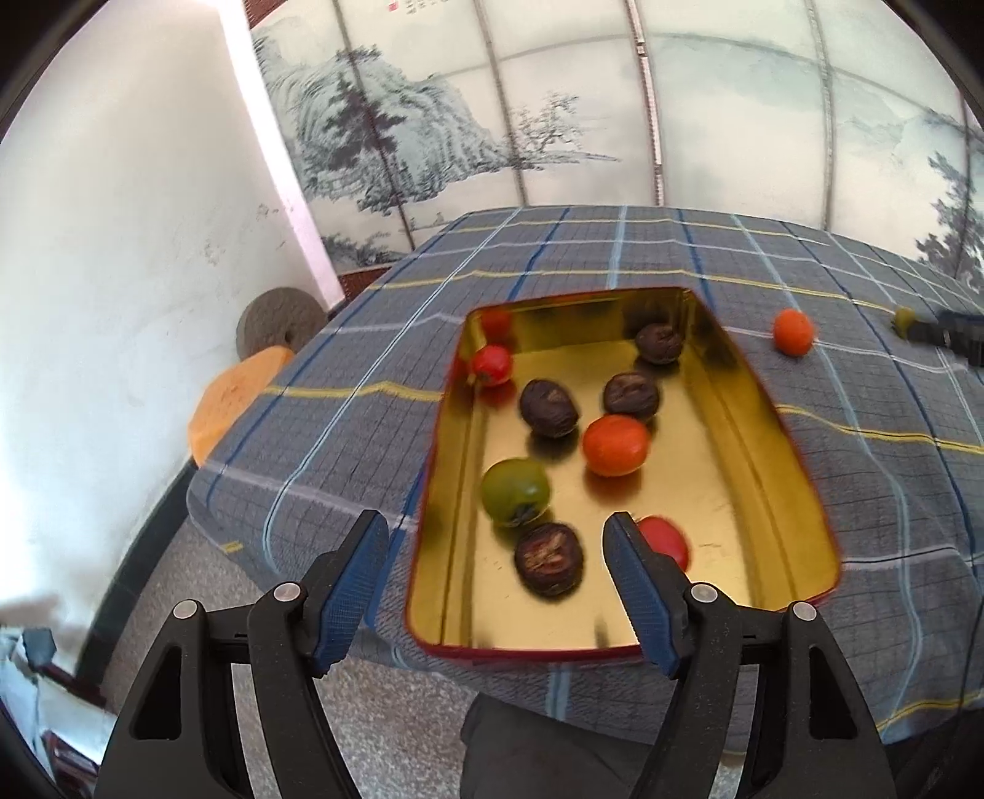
Input: Taking horizontal pixel position as a number rising toward the right, does the smaller tangerine near x=794, y=334 score lower than the small red tomato near x=493, y=362?
Output: no
Input: Suppose the arm on whichever side of the frame is closer handles the smaller tangerine near x=794, y=334. Is that the left-side arm?
Output: no
